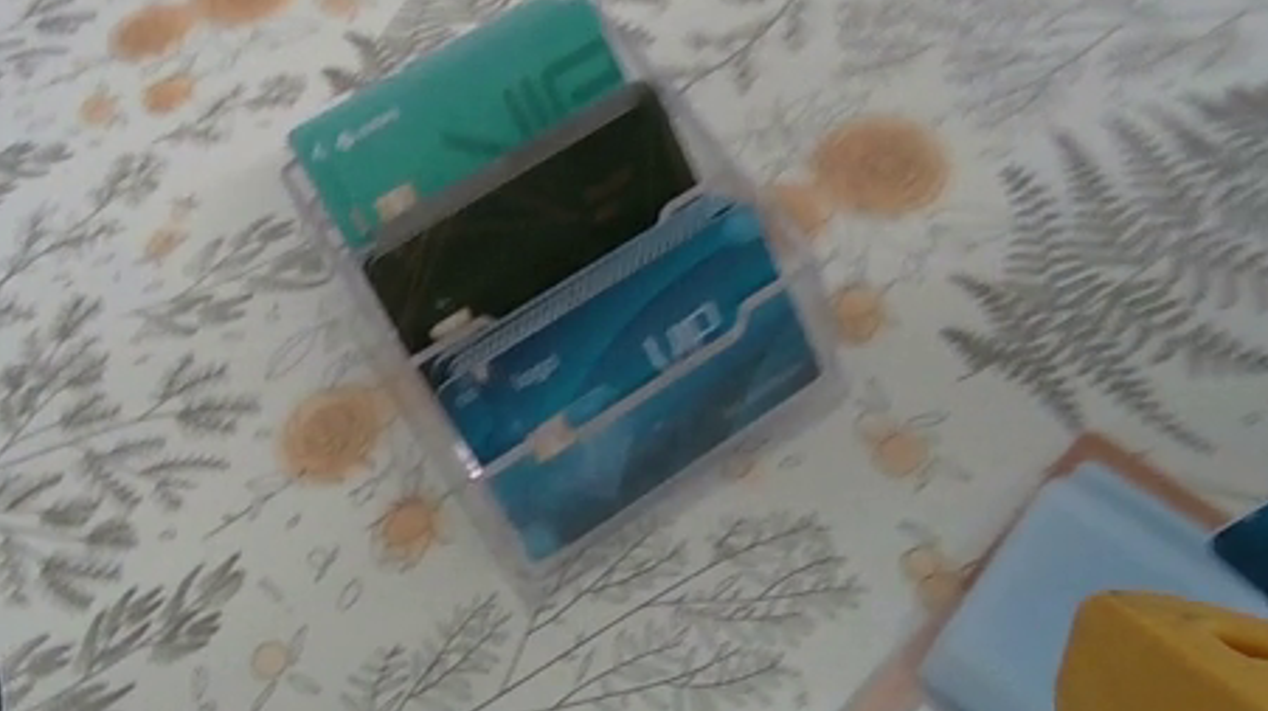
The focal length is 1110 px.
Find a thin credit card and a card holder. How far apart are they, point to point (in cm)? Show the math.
Thin credit card: pixel (501, 85), depth ≈ 30.4 cm
Card holder: pixel (684, 347), depth ≈ 28.5 cm
Gap in the image plane ≈ 8.4 cm
Depth gap = 30.4 - 28.5 = 1.9 cm
Straight-line distance = √(gap in the image plane² + depth gap²) = √(8.4² + 1.9²) = 8.6 cm
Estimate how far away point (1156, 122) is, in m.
0.34
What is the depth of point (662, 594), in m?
0.28
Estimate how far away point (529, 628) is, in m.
0.28
